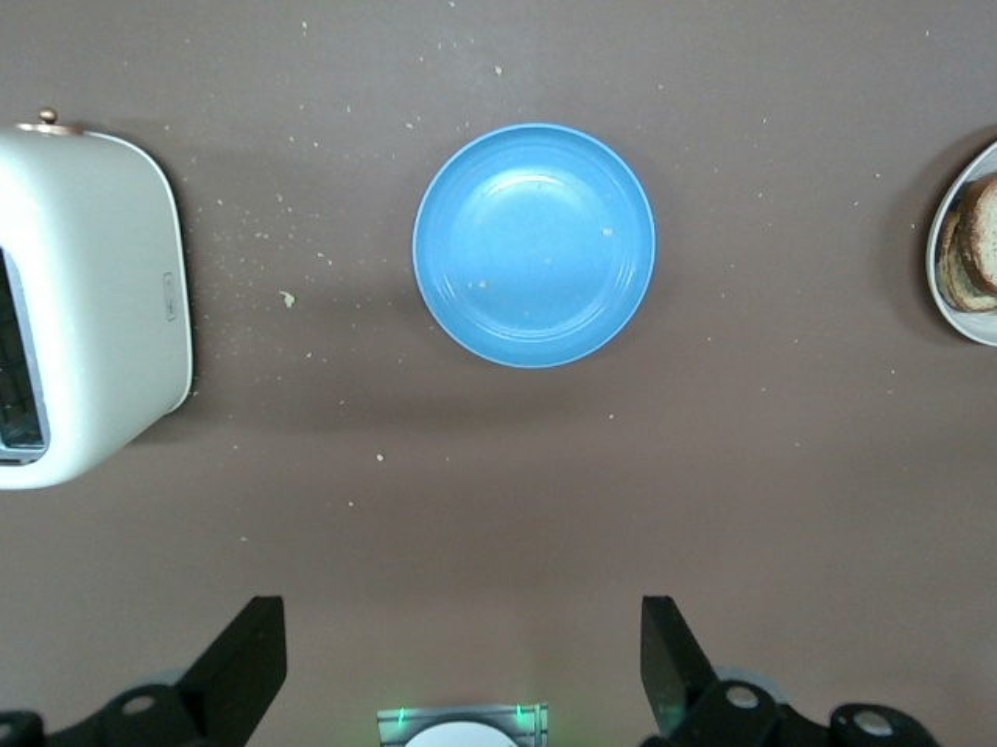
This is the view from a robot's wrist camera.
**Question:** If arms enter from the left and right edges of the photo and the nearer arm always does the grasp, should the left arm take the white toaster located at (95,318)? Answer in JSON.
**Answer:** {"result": "yes"}

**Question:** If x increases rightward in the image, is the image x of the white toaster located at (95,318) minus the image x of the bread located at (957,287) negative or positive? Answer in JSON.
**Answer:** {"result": "negative"}

